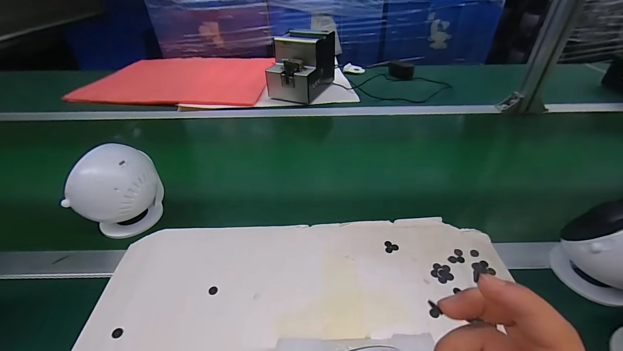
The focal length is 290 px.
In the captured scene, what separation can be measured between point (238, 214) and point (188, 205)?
213 mm

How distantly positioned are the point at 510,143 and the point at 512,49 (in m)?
0.711

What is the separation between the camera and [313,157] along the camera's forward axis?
131.8 cm

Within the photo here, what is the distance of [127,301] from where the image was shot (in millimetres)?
342

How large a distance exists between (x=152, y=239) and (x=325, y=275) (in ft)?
0.780

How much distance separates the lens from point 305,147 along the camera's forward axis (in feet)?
4.293

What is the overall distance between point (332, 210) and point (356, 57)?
2.131 feet

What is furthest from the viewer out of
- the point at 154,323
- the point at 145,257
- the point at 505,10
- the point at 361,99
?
the point at 505,10

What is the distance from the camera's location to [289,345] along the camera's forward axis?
268 mm

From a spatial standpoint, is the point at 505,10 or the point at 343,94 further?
the point at 505,10

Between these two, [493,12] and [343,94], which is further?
[493,12]

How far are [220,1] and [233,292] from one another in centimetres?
101.0

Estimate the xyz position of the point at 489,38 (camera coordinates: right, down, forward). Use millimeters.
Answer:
(650, -497, 1070)

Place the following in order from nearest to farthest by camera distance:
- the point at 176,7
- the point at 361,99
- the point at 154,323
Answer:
the point at 154,323
the point at 361,99
the point at 176,7

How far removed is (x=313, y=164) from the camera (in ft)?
4.349

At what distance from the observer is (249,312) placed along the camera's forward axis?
1.106 ft

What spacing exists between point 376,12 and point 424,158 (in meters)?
0.564

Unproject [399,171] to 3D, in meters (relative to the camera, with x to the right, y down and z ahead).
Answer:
(0.366, -0.019, 1.222)

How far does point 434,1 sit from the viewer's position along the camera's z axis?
1.015 m

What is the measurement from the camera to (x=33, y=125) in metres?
1.385

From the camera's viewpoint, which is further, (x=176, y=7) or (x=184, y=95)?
(x=176, y=7)

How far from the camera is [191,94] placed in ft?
2.793

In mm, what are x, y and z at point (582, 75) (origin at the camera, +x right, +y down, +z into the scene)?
(861, -317, 935)
